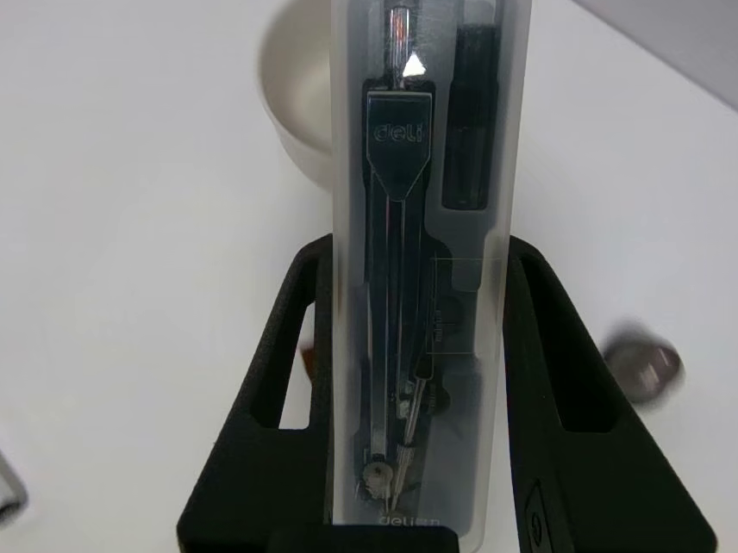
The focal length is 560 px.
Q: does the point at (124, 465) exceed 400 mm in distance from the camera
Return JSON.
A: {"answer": false}
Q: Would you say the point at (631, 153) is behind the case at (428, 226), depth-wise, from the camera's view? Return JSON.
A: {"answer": true}
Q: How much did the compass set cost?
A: I can't tell the price of the compass set from the photo.
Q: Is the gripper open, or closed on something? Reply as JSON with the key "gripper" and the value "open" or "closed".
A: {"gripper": "closed"}
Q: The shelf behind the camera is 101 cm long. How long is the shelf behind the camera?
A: 101 cm
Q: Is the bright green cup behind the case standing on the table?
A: The cup behind the case isn't bright green; it is white.
